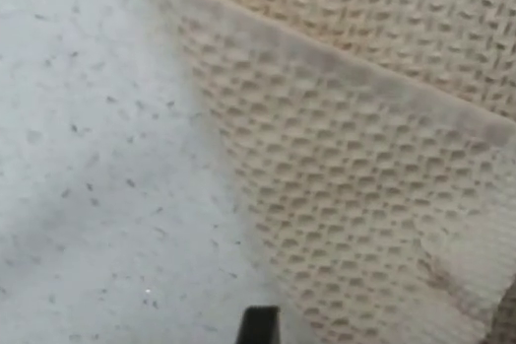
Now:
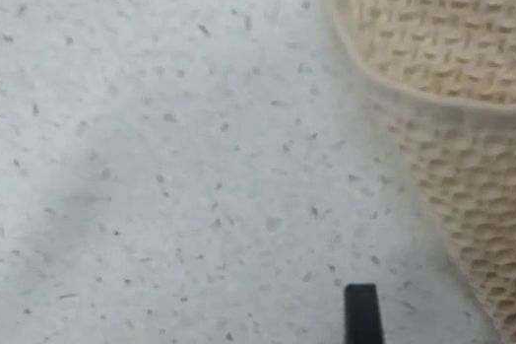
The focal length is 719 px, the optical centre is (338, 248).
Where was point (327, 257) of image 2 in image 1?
[85, 175]
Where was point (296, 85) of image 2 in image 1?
[58, 1]
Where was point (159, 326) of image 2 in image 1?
out of view
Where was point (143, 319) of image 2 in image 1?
out of view
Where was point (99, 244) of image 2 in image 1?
out of view
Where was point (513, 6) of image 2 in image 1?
out of view
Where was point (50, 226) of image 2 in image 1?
out of view
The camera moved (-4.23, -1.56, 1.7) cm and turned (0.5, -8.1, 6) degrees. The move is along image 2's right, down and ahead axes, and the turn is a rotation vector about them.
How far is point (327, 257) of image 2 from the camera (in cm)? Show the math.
Same point in image 1: (85, 175)
Lens distortion: small
Without the rotation = (85, 175) rotated by (-0.5, 8.1, -6) degrees = (189, 205)
Disparity in x = 189 - 327 = -138 px
Pixels from centre = 189 - 338 = -149 px
Depth = (focal length × move right - pixels from centre × move ahead) / disparity = (719 × (-4.23) - (-149) × 1.7) / (-138) = (-3041.37 - (-253.3)) / (-138) = -2788.07 / (-138) = 20.2 cm
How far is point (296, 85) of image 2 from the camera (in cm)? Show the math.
Same point in image 1: (58, 1)
Lens distortion: small
Without the rotation = (58, 1) rotated by (-0.5, 8.1, -6) degrees = (148, 43)
Disparity in x = 148 - 296 = -148 px
Pixels from centre = 148 - 338 = -190 px
Depth = (focal length × move right - pixels from centre × move ahead) / disparity = (719 × (-4.23) - (-190) × 1.7) / (-148) = (-3041.37 - (-323)) / (-148) = -2718.37 / (-148) = 18.4 cm
